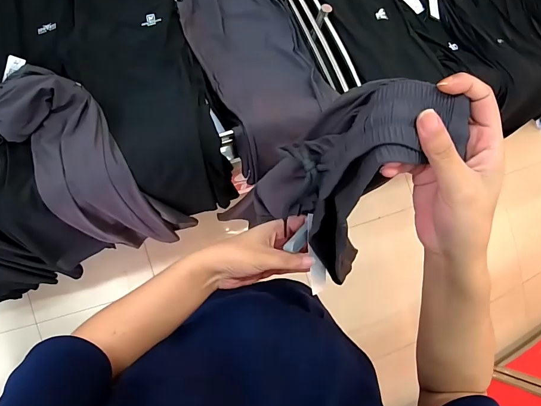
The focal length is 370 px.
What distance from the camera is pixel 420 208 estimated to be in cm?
27.0

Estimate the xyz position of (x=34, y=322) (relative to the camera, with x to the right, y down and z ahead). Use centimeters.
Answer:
(-98.8, 48.7, 125.1)

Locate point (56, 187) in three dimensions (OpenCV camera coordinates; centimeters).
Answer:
(-39.2, -3.6, 59.6)

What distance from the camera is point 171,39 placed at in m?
0.758

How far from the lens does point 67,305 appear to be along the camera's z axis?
1.258 metres

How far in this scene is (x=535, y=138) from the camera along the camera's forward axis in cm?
173.5

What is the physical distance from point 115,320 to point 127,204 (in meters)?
0.329

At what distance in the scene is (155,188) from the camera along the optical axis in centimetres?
66.7

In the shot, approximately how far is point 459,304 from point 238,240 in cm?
24.3

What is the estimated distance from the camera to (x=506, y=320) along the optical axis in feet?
5.208

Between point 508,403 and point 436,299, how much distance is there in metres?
1.319

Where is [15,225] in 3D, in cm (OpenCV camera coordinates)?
(-49.6, 3.4, 59.0)

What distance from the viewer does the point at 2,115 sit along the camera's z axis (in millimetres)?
625

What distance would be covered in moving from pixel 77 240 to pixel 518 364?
178.5cm

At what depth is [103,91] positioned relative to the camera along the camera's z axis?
0.703 m

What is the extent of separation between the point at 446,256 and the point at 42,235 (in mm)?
701

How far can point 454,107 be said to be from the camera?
225mm
